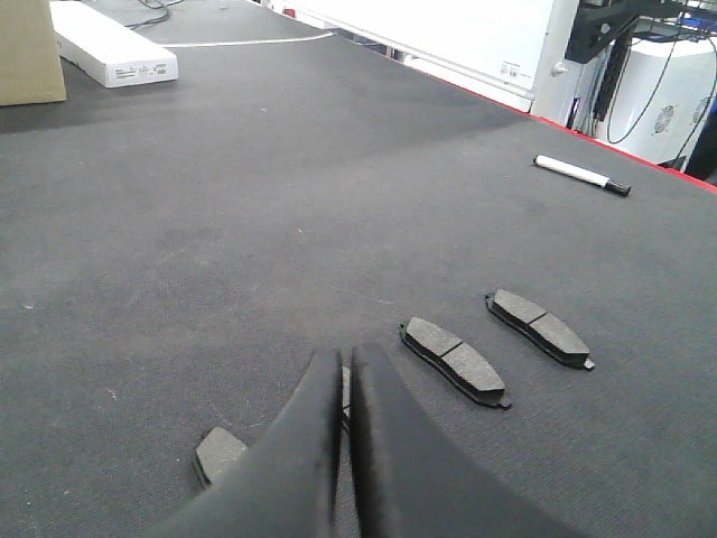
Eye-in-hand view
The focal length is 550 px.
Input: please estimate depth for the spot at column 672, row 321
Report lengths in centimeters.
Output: 54.9 cm
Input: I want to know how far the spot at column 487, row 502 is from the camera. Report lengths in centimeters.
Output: 7.0 cm
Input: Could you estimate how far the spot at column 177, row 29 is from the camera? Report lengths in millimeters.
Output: 1449 mm
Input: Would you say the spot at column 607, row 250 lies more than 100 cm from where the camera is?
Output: no
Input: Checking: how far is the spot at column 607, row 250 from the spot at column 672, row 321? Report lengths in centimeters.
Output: 12.8 cm
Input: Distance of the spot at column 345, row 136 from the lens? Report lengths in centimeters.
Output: 90.6 cm
